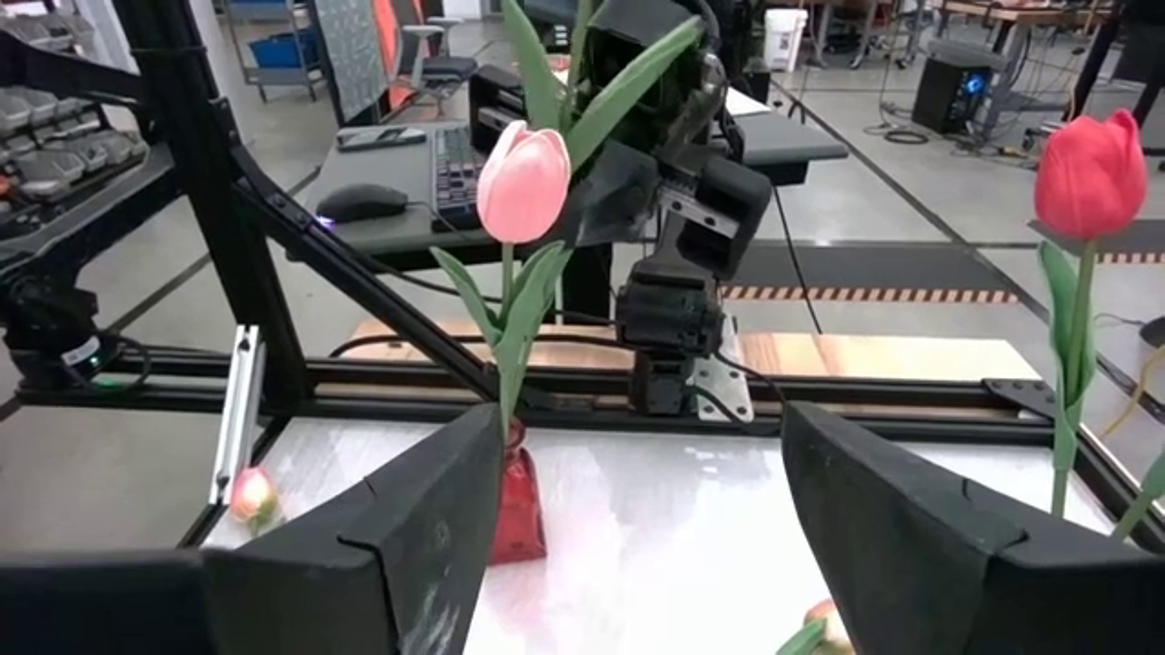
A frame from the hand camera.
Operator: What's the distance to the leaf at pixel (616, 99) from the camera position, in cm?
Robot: about 26.0 centimetres
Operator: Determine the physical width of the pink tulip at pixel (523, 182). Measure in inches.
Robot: about 1.2 inches
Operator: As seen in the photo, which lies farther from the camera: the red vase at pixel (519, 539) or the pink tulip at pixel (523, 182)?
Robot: the red vase
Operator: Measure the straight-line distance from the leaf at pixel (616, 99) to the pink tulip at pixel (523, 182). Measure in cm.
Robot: about 8.1 centimetres
